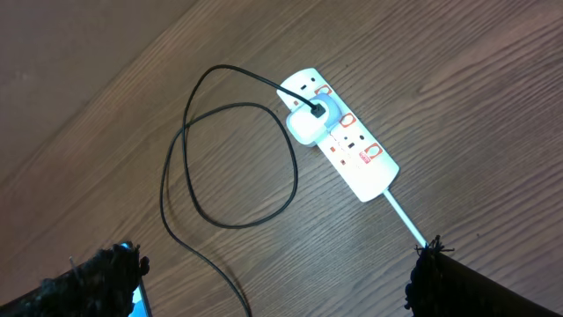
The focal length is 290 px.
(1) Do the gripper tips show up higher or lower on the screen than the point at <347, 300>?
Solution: Higher.
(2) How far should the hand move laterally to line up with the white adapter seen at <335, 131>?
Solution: Right: 7.5 cm.
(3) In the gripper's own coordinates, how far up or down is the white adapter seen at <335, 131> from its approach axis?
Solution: Down: 5.8 cm.
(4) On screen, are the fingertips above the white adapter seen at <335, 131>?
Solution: No.
